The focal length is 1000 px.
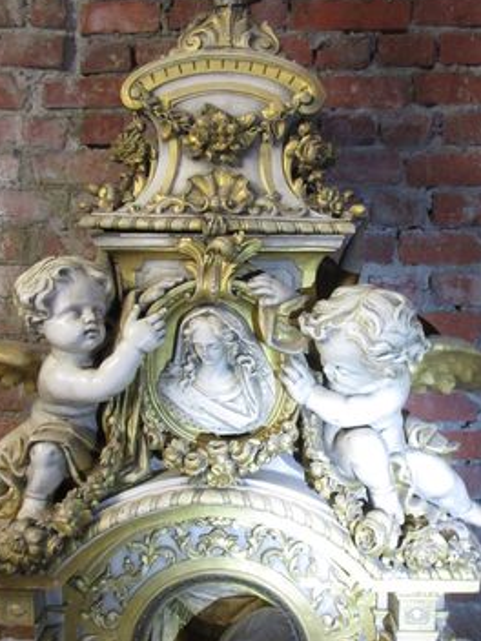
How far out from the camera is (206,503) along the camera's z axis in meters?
1.90

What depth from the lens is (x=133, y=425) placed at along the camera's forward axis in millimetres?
1919

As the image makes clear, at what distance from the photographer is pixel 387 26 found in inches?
94.7

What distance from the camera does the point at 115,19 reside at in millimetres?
2447

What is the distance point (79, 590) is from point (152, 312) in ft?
1.90

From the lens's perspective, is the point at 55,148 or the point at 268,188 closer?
the point at 268,188

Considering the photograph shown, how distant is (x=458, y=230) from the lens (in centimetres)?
243

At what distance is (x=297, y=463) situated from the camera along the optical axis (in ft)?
6.48

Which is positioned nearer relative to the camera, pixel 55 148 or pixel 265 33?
pixel 265 33

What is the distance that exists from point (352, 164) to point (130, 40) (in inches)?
24.6

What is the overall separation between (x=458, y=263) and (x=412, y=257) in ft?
0.37

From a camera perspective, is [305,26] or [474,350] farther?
[305,26]

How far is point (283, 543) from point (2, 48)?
1.38 m

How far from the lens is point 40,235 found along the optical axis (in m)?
2.51

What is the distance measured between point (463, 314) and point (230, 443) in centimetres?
82

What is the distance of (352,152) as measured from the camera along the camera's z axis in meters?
2.44

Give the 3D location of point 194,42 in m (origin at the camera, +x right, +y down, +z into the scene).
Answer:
(-0.09, -0.52, 1.86)

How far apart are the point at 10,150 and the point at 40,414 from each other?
82 cm

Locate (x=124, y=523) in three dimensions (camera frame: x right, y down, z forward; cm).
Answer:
(-22, 39, 192)

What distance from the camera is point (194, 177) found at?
6.21 feet

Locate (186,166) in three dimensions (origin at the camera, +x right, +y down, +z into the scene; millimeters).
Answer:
(-102, -294, 1908)
